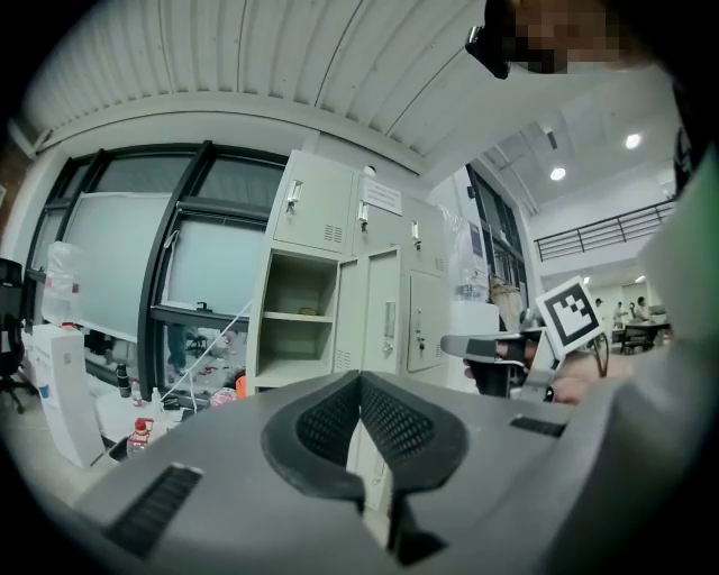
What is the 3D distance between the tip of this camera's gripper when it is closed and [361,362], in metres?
0.400

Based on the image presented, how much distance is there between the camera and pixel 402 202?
2.670ft

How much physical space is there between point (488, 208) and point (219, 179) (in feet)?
16.106

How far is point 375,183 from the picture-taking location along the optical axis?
2.491 feet

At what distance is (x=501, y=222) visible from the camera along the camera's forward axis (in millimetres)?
3736

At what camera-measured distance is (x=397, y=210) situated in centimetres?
78.7

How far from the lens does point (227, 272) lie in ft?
3.513

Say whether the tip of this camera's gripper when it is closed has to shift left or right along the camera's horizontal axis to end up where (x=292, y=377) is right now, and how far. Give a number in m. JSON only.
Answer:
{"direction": "left", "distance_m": 0.219}

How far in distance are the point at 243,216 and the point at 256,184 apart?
455mm

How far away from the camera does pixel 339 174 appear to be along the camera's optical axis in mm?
680

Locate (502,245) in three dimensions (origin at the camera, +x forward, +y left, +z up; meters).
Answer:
(3.036, -3.194, 0.919)

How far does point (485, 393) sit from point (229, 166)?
218.8cm

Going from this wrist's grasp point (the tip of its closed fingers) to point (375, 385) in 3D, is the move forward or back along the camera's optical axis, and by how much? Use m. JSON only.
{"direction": "back", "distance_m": 0.019}

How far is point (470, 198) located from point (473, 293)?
203.1 centimetres

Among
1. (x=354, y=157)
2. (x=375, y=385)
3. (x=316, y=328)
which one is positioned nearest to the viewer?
(x=375, y=385)

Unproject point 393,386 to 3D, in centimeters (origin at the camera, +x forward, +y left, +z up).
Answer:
(8.6, -2.0, -5.6)

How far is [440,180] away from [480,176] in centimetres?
342.4

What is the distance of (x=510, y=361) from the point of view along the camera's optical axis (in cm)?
14.2

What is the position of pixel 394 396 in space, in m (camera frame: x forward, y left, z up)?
(0.075, -0.018, -0.055)

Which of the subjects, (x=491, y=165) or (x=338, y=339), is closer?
(x=338, y=339)

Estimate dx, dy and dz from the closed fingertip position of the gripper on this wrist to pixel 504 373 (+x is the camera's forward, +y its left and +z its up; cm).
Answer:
(6.0, -18.8, -6.2)

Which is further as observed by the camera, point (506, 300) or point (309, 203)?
point (506, 300)

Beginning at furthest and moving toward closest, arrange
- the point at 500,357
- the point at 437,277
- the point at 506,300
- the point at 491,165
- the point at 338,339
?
the point at 491,165 → the point at 506,300 → the point at 437,277 → the point at 338,339 → the point at 500,357

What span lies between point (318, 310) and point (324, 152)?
129.6cm

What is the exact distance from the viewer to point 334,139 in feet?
4.137

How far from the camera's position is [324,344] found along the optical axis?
77.6 centimetres
